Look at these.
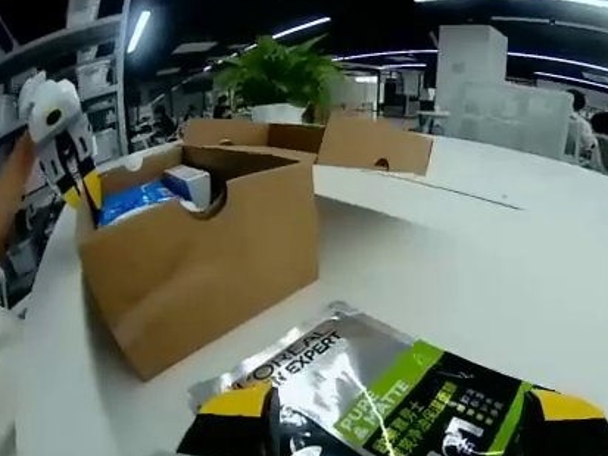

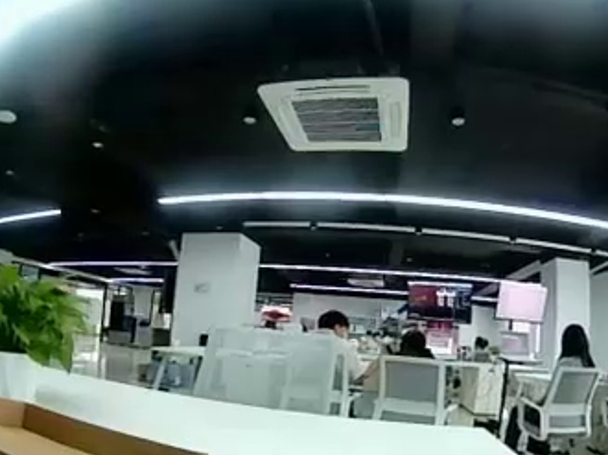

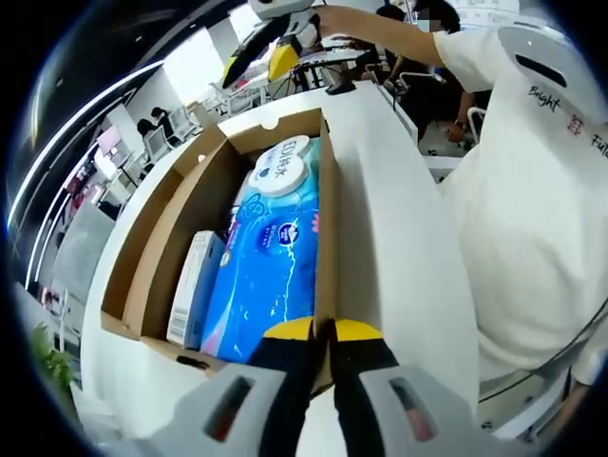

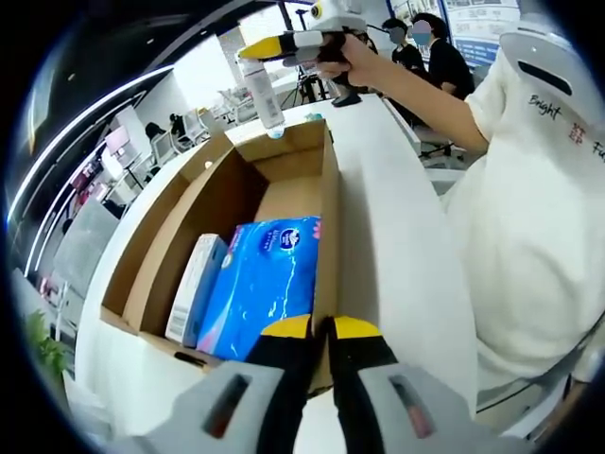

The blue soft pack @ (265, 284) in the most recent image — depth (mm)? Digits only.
142
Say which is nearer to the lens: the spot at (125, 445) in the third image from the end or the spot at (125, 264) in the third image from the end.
spot at (125, 445) in the third image from the end
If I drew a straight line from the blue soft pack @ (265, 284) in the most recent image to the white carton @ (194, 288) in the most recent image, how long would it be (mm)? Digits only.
73
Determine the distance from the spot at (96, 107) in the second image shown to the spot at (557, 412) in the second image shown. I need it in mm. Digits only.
4323
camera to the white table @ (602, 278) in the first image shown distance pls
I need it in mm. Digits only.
180
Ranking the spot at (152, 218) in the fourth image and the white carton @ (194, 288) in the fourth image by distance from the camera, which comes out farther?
spot at (152, 218) in the fourth image
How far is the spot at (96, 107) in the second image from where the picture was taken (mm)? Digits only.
2800
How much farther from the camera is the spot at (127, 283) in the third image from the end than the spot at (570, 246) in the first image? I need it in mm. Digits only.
4687
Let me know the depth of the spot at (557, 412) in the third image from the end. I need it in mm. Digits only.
2220
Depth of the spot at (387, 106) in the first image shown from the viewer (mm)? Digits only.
5398
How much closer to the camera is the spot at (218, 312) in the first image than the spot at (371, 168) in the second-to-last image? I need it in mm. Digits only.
91
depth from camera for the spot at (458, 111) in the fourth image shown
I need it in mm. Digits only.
229
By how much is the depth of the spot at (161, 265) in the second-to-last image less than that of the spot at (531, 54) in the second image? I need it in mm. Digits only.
1842
